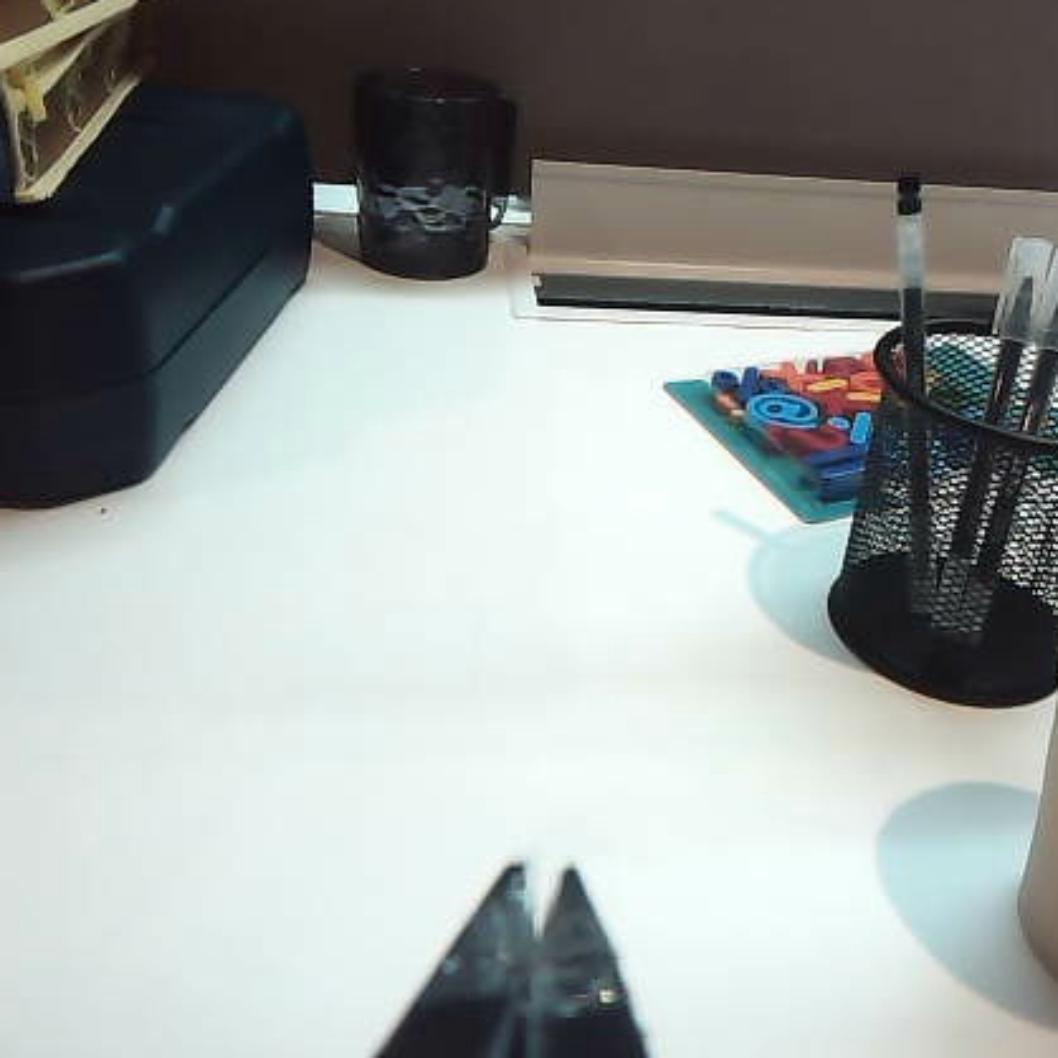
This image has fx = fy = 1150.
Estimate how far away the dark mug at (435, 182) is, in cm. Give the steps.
Real size ≈ 11.4 cm
Edges: (435, 72), (435, 277)
Apparent size = 277 - 72 = 205 px
Distance from the camera = focal length * real size / apparent size = 1150 * 11.4 / 205 = 64.0 cm
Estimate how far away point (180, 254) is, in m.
0.435
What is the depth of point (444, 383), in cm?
52.8
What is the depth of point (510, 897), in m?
0.284
